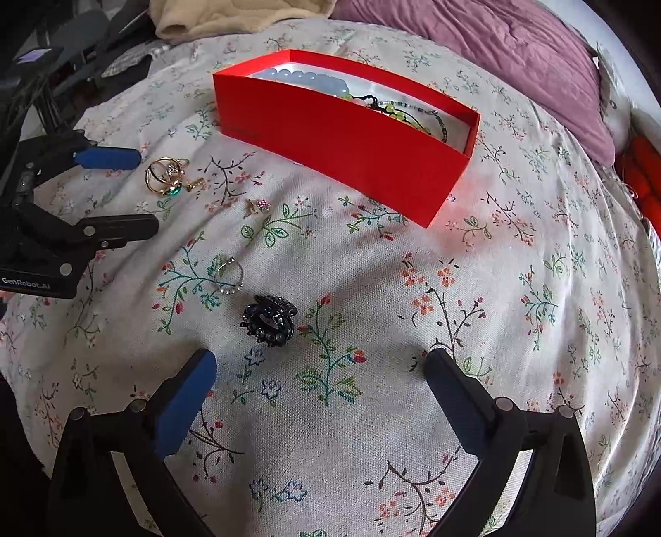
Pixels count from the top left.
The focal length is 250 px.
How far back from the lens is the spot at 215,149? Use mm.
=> Its depth is about 167 mm.
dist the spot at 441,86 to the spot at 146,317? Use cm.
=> The distance is about 40.2 cm.
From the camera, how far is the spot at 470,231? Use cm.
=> Estimated at 14.5 cm.
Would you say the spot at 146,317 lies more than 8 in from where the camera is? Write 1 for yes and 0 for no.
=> 0
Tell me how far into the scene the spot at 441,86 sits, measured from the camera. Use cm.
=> It's roughly 24.3 cm from the lens.
